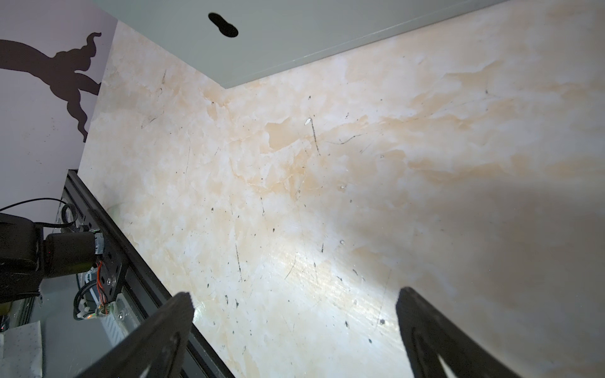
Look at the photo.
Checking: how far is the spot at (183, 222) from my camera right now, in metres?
0.270
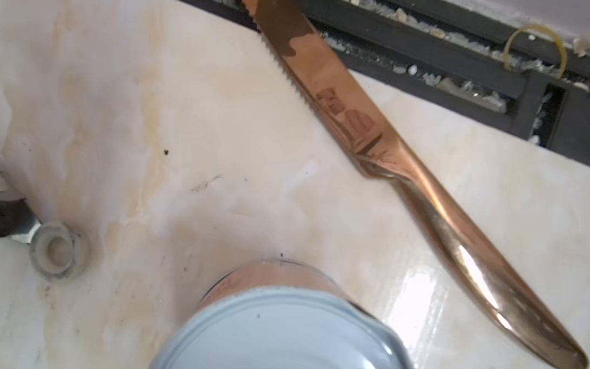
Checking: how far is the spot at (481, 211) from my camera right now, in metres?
0.156
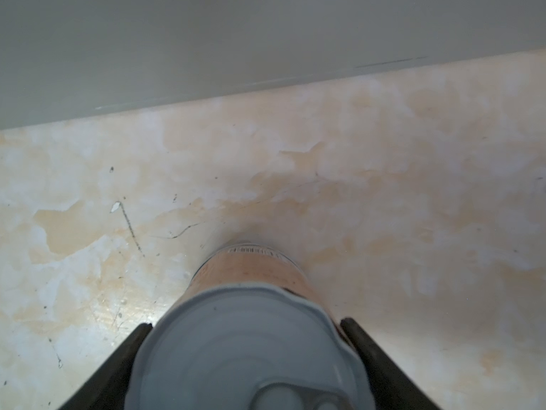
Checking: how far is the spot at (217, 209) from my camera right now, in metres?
0.141
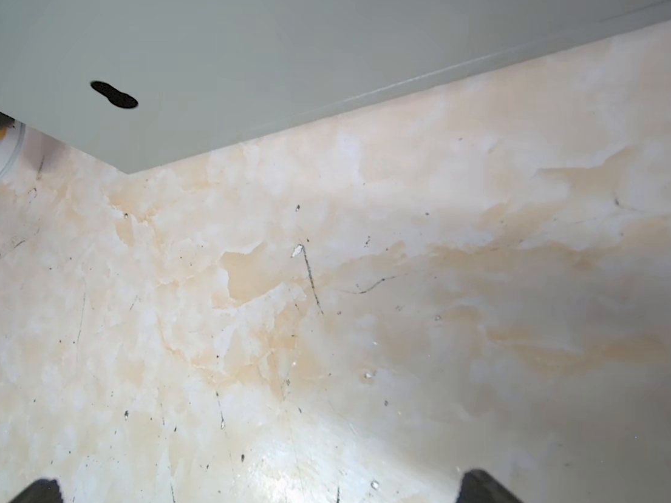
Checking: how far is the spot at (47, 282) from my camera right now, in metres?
0.290
